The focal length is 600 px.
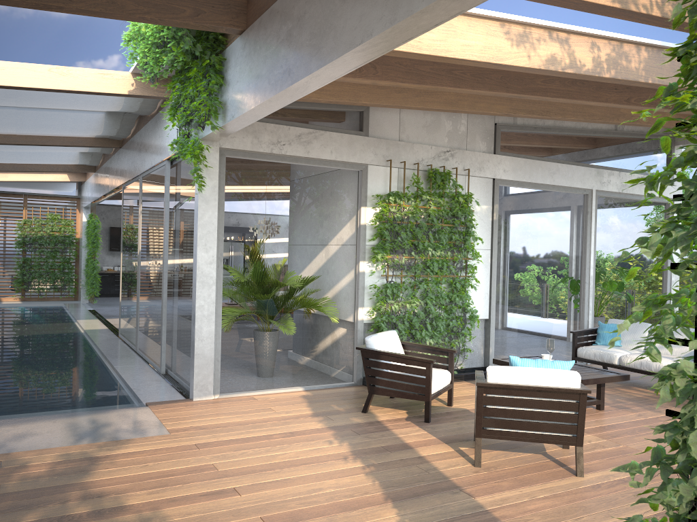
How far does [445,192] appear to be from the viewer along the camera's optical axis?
7.64 meters

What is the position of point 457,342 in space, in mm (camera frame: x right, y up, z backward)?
(1457, -1084, -8048)

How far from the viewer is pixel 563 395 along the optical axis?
4.35 meters

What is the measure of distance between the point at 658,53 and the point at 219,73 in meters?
4.48

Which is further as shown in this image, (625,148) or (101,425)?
(625,148)

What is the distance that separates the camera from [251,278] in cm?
659

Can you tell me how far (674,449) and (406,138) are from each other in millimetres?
6077

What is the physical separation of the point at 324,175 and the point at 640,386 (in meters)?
4.77

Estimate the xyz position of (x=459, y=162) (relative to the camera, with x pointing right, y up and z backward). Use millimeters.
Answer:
(1450, 1291, -7866)

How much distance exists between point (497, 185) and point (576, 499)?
501 cm

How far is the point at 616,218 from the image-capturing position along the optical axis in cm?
945

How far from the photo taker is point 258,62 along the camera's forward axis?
4723 millimetres

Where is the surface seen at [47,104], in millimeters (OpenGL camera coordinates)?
(-3863, 2012, -7742)

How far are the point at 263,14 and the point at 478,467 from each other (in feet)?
12.5

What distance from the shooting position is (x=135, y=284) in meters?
9.46

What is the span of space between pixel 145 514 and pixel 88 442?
5.22ft

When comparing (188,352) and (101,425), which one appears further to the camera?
(188,352)

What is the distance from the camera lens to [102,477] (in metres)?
4.09

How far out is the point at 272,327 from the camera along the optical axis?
672cm

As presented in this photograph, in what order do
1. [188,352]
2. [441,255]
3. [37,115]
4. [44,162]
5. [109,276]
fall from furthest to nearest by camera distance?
[109,276]
[44,162]
[37,115]
[441,255]
[188,352]

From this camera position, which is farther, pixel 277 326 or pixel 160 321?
pixel 160 321

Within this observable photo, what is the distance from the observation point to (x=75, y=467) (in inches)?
168

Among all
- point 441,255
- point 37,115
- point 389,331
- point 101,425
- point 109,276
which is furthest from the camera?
point 109,276
